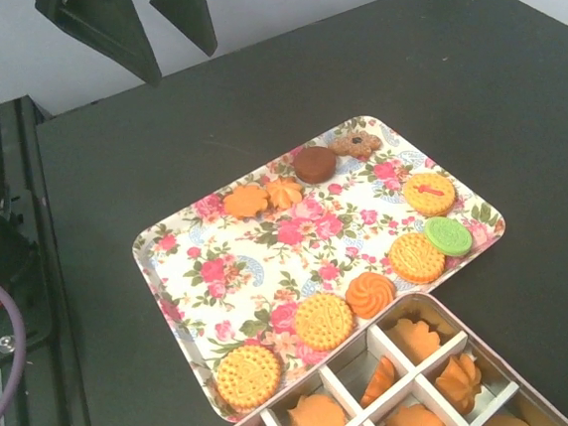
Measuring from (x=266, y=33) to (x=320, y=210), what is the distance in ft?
1.392

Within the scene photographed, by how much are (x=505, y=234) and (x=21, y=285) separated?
449mm

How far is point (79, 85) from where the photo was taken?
0.659 metres

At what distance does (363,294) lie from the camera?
1.145 ft

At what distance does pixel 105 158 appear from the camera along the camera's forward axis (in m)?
0.527

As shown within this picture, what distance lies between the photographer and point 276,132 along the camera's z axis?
51.6 cm

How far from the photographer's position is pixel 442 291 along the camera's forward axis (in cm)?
35.7

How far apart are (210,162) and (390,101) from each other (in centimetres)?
23.0

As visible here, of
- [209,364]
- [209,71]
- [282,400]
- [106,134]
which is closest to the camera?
[282,400]

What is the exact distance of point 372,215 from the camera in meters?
0.413

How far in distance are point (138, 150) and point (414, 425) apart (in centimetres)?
42.3

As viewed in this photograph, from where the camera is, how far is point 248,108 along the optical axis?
552 mm

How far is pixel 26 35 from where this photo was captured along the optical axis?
0.590m

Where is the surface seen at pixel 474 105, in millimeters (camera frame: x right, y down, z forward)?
(227, -128, 498)

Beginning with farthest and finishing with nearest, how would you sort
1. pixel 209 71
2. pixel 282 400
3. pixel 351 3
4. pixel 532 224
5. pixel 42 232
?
pixel 351 3 > pixel 209 71 > pixel 42 232 > pixel 532 224 > pixel 282 400

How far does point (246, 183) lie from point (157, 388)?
21.2 centimetres

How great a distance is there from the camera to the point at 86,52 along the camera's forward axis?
63.3cm

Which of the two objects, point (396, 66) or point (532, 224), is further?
point (396, 66)

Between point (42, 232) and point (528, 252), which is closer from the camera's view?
point (528, 252)

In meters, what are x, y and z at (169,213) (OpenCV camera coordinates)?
(-0.118, 0.000, 0.457)

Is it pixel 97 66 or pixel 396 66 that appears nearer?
pixel 396 66

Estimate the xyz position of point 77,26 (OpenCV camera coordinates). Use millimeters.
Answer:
(-134, -122, 293)

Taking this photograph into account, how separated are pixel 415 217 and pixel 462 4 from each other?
0.436 metres
